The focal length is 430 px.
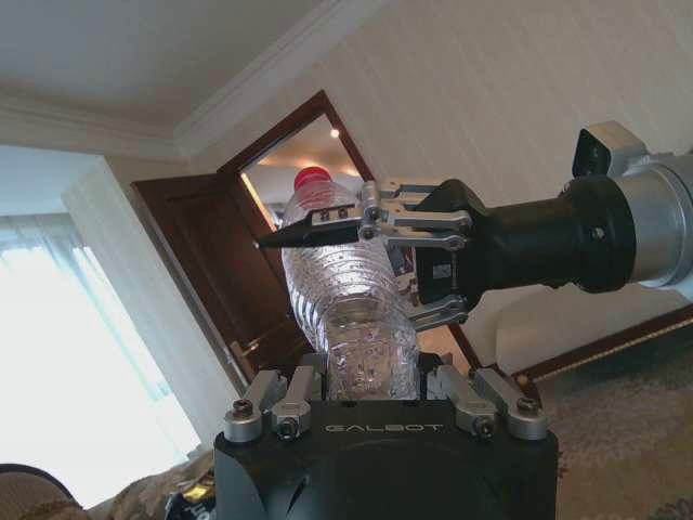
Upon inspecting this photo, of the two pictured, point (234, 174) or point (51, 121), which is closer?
point (51, 121)

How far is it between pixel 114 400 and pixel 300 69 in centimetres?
215.4

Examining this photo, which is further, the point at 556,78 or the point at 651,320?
the point at 556,78

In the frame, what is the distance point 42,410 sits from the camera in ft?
6.833

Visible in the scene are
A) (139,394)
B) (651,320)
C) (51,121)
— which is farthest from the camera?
(139,394)

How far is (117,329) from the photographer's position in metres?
2.538

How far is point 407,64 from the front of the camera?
228.5cm

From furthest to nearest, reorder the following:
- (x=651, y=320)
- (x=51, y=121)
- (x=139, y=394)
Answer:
(x=139, y=394) → (x=51, y=121) → (x=651, y=320)

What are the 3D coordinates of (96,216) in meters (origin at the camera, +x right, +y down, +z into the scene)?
(-1.364, -0.264, 2.291)

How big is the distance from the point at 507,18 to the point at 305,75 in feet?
3.619

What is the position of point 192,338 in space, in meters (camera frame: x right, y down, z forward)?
(-0.828, 0.389, 2.247)

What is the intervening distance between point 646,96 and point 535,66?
534mm

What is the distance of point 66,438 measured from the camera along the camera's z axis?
2.115m

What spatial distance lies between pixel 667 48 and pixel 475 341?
66.11 inches

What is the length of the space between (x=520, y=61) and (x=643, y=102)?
61.1 centimetres

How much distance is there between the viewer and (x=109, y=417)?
2.316m

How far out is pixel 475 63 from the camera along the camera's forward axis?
2.186 meters

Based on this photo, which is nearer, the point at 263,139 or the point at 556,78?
the point at 556,78

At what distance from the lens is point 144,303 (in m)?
2.312

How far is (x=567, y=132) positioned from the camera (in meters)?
2.167

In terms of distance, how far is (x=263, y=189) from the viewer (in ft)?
9.220

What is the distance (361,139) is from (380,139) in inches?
4.46

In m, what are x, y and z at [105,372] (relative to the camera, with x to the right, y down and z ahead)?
(-1.380, 0.609, 2.399)
